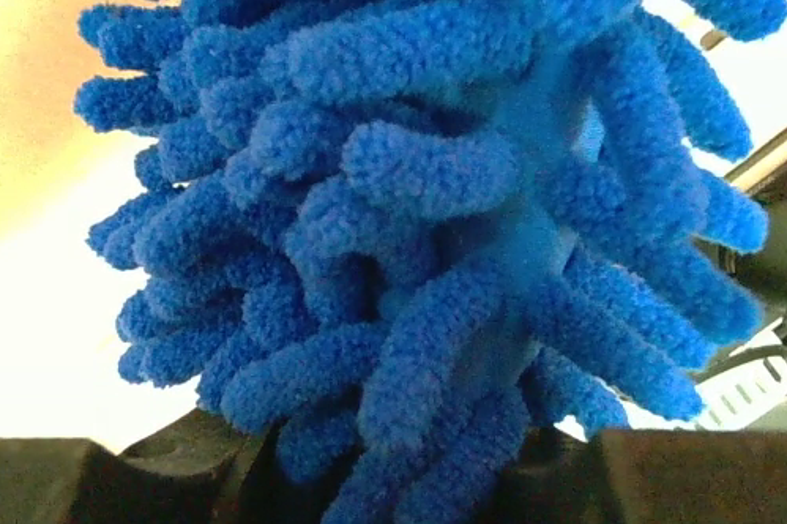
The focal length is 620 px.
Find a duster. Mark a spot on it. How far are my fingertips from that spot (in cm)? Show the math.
Where the fingertips would meet: pixel (363, 332), depth ≈ 14.9 cm
Duster: pixel (464, 166), depth ≈ 7.0 cm
Ahead = object depth - fingertip depth = 7.0 - 14.9 = -7.9 cm
Right of the fingertips ≈ 1.2 cm
Down from the fingertips ≈ -2.8 cm
Distance = √(ahead² + right² + down²) = √((-7.9)² + 1.2² + (-2.8)²) = 8.5 cm
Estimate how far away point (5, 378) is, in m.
0.37
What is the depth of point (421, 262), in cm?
7.8
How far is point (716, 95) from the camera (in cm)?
9.0
